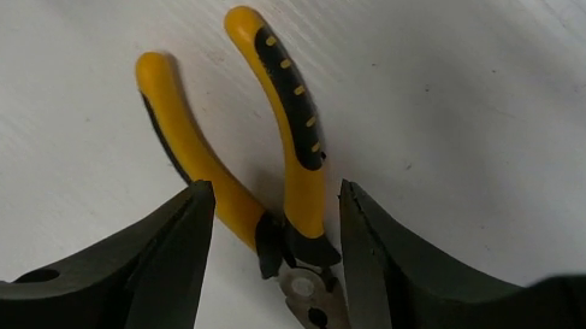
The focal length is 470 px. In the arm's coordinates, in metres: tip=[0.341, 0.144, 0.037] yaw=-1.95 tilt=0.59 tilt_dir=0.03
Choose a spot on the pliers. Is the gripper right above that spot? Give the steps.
Pliers: pixel (296, 253)
Spot straight below the gripper: (288, 173)
Offset right in the image: about 0.003 m
Offset up in the image: about -0.032 m
Image right, in the arm's axes = (cos(yaw), sin(yaw)) = (cos(-1.95), sin(-1.95)) = (-0.370, -0.929)
Image up, in the arm's axes = (-sin(yaw), cos(yaw)) = (0.929, -0.370)
Move = offset right * image right + offset up * image up = 0.003 * (-0.370, -0.929) + (-0.032) * (0.929, -0.370) = (-0.031, 0.009) m
New position = tip + move = (0.341, 0.144) + (-0.031, 0.009) = (0.310, 0.153) m
Distance to move = sqrt((-0.031)^2 + 0.009^2) = 0.032 m
Lined up (within 0.02 m)? 0.032 >= 0.02, so no
